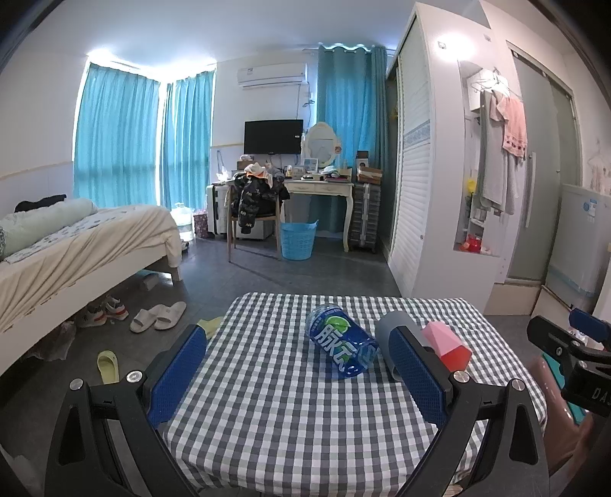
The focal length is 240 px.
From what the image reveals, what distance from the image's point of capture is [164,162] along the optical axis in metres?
3.000

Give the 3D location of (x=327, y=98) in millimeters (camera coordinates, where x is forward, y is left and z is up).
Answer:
(2275, -354, 1936)

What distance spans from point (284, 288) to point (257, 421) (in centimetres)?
142.6

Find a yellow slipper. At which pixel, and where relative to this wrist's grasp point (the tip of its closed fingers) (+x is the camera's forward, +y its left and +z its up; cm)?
[107,364], offset (62.2, 88.6, -44.6)

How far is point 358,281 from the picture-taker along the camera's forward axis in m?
1.789

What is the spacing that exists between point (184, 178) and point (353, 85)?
2.663m

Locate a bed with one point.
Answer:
(76, 244)

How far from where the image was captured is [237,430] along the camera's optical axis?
21.5cm

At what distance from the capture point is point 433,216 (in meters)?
1.092

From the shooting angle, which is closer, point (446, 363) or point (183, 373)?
point (183, 373)

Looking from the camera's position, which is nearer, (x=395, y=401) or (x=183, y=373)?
(x=183, y=373)

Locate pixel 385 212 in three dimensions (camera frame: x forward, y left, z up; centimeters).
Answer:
(233.8, -94.2, 52.3)

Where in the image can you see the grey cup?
(389,325)

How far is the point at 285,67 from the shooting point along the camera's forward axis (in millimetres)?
2100

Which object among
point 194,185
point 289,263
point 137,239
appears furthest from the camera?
point 194,185

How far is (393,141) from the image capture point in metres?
2.225

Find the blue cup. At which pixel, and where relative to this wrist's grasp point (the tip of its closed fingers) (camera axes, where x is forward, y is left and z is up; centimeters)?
(341, 340), offset (17.2, -6.0, -7.0)

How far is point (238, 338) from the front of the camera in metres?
0.377

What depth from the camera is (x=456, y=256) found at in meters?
1.126

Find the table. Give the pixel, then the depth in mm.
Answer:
(267, 412), 244 mm

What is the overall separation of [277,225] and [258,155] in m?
1.212

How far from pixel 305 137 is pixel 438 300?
8.056ft
